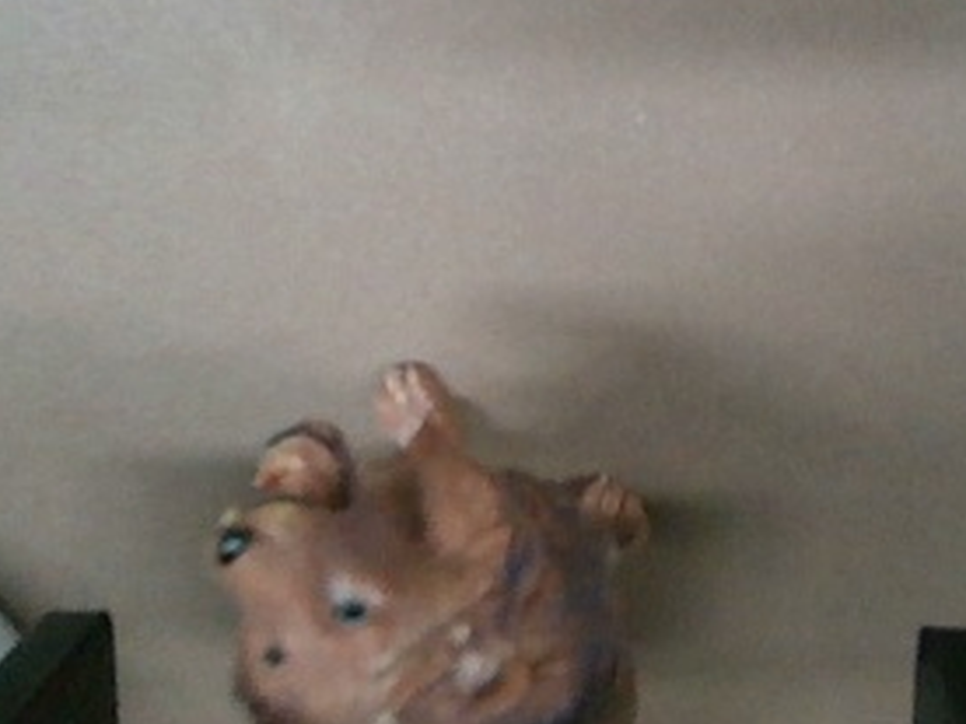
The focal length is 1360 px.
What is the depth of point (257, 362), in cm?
17.8
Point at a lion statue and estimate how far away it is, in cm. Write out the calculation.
Position in the image: (432, 655)
Edges: (236, 695), (638, 686)
Apparent size = √((638 - 236)² + (695 - 686)²) = 402 px
Real size ≈ 3.5 cm
Distance from the camera = focal length · real size / apparent size = 1360 · 3.5 / 402 = 11.8 cm
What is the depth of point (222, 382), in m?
0.179
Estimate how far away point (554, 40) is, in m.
0.165
